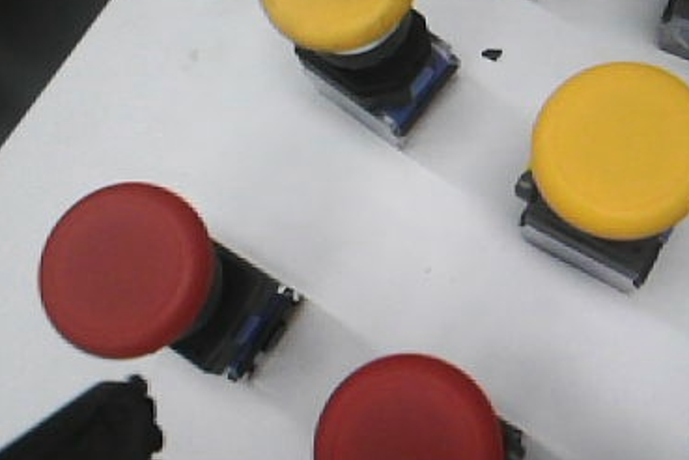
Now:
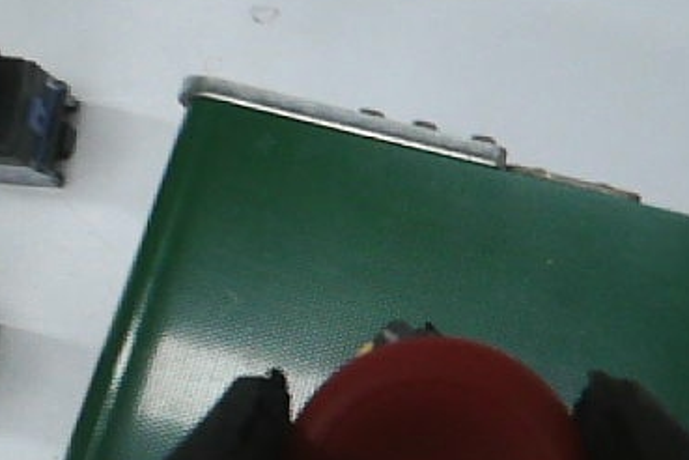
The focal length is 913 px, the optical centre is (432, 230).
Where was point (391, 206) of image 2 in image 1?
out of view
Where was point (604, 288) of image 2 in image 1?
out of view
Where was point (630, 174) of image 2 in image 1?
out of view
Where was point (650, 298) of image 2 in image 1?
out of view
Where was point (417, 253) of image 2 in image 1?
out of view
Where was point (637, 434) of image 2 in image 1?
on the gripper
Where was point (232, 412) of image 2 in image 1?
on the gripper
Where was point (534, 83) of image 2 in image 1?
out of view
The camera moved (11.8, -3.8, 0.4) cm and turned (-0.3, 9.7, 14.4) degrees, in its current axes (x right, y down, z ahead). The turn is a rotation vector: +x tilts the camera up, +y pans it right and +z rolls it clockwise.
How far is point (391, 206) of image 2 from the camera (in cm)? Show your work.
In image 1: out of view, so can't triangulate
Depth by eye ≈ 22.5 cm
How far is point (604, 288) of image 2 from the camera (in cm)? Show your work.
In image 1: out of view, so can't triangulate
Depth by eye ≈ 22.5 cm
